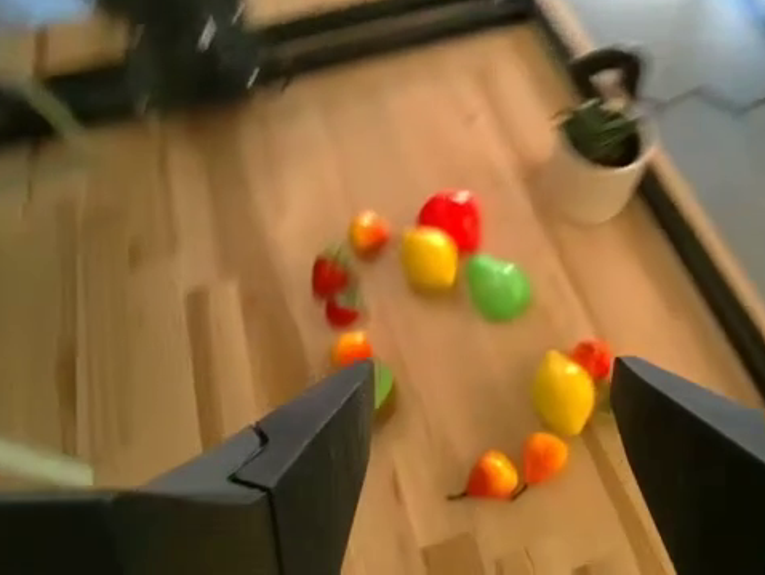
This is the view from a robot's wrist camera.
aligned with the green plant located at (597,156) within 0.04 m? no
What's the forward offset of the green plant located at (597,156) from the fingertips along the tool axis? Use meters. approximately 0.322 m
